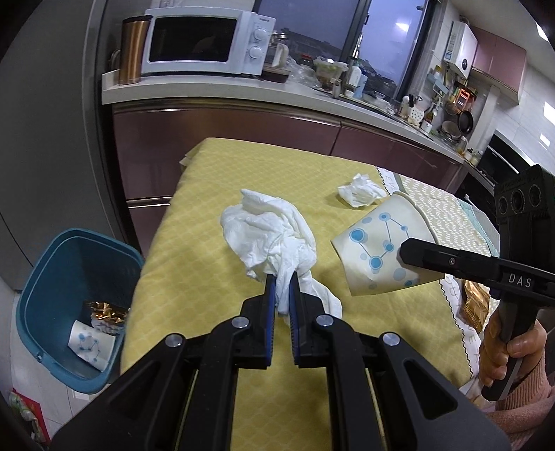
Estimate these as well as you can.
| foreground pick, the smaller crumpled tissue at [360, 191] vs the large crumpled white tissue at [271, 233] | the large crumpled white tissue |
| farther one between the yellow tablecloth at [208, 215] and the surface at [200, 78] | the surface at [200, 78] |
| distance the gold wrapper at [106, 312] to the yellow tablecloth at [208, 215] | 0.254 meters |
| shallower of the surface at [319, 82] and the surface at [195, 159] | the surface at [195, 159] |
| the gold wrapper at [106, 312] depth (from camera) | 0.247 meters |
| distance camera to the surface at [207, 118] | 0.514 meters |
| the surface at [198, 139] camera distance | 0.549 meters |
| camera depth of the surface at [164, 221] | 0.210 meters |
